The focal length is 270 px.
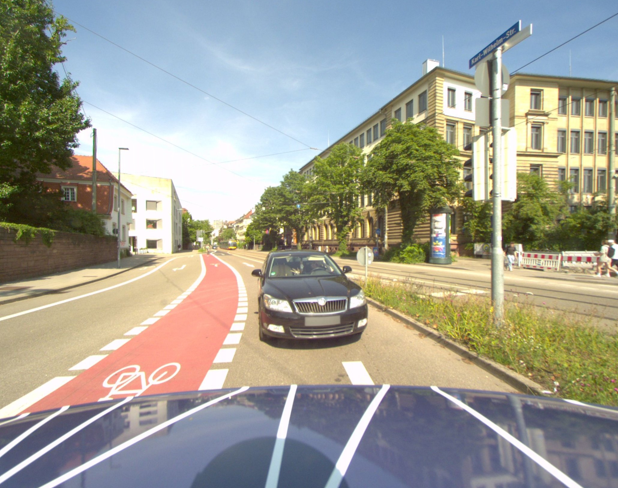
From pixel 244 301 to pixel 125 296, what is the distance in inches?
188

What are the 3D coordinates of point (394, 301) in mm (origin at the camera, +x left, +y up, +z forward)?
(-1913, -1317, 6338)

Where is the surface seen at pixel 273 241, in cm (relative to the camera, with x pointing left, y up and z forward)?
(885, 53, 6562)

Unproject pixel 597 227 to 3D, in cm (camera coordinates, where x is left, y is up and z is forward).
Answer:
(-1873, 106, 1898)

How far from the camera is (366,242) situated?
40.8m

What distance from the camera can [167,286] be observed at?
11587 mm

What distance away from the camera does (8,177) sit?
14679 millimetres

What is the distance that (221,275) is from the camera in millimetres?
15478

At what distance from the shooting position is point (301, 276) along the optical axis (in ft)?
19.1

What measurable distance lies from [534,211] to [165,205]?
5083 cm

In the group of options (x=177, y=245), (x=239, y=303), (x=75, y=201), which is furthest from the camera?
(x=177, y=245)

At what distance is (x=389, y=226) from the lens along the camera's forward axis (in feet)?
117

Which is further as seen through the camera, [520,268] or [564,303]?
[520,268]

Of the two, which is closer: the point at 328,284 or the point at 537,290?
the point at 328,284

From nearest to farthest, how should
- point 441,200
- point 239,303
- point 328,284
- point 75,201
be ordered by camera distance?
point 328,284
point 239,303
point 441,200
point 75,201

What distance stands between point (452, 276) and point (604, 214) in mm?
13793

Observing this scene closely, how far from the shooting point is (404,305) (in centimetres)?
605

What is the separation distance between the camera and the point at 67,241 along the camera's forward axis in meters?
16.0

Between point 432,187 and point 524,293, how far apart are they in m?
15.9

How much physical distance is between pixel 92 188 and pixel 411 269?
89.2ft

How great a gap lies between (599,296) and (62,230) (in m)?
26.5

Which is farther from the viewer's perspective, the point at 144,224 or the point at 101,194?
the point at 144,224

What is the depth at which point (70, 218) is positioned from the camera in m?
17.2
